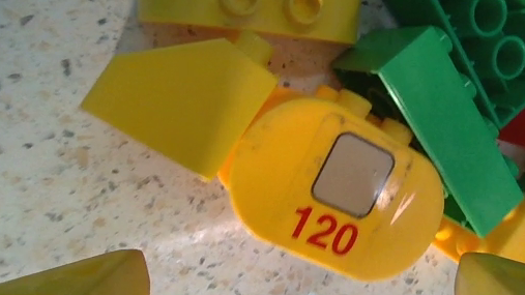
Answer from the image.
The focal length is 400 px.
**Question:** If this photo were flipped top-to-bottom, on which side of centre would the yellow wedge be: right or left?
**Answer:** left

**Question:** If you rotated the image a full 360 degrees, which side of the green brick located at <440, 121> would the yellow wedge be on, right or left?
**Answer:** left

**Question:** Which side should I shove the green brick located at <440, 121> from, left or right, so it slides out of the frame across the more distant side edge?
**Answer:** right

